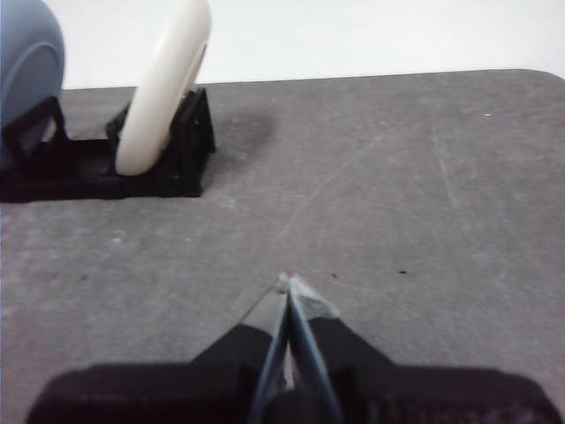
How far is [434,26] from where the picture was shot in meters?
0.70

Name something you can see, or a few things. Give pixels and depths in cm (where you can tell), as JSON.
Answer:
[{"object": "beige plate", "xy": [163, 84], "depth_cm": 31.9}, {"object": "rack", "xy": [107, 169]}]

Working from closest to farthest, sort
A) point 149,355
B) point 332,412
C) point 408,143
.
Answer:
point 332,412 → point 149,355 → point 408,143

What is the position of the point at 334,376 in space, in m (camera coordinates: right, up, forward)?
(0.008, -0.030, 0.071)

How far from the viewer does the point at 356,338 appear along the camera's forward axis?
0.09 metres

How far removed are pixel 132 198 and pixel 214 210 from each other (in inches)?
3.73

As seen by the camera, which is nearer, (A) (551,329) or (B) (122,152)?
(A) (551,329)

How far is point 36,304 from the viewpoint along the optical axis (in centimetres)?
29.4

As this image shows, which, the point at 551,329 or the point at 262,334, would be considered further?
the point at 551,329

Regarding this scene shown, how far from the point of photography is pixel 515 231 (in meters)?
0.34

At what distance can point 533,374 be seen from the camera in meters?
0.23

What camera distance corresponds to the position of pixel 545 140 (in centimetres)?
48.1

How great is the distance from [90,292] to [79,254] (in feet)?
0.18

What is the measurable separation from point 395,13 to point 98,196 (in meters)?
0.57

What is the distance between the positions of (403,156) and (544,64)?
0.47m

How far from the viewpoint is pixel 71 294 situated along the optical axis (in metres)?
0.30

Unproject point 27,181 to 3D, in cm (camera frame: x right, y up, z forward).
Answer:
(-26.9, 3.0, 41.1)

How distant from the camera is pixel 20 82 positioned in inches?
14.79
